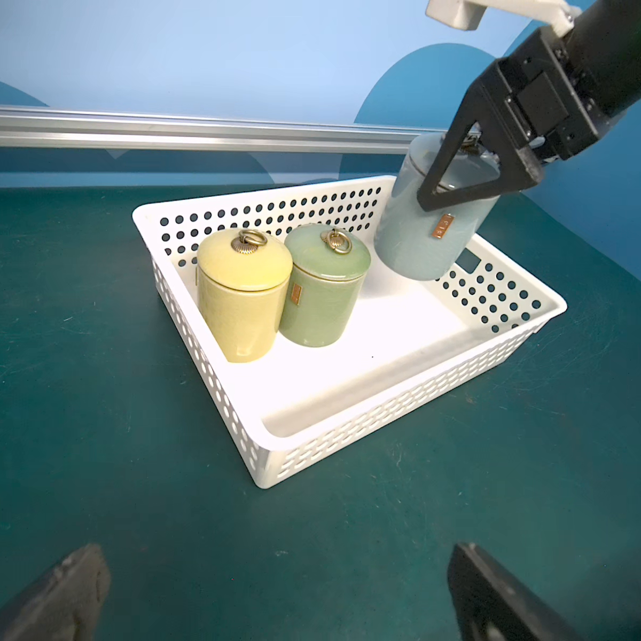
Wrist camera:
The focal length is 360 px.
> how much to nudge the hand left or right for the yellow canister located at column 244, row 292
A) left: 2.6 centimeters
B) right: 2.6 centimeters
A
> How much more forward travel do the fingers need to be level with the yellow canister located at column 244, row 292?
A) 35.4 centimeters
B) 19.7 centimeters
B
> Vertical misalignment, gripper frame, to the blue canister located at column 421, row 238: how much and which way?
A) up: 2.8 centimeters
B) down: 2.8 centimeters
A
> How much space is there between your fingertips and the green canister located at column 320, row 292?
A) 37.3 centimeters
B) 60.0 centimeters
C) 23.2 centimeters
C
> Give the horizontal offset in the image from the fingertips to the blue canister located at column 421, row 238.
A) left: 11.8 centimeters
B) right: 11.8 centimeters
B
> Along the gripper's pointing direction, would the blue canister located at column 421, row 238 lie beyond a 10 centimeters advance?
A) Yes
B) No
A
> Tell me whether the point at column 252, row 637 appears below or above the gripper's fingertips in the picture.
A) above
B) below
B
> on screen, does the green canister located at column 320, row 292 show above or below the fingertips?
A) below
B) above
B
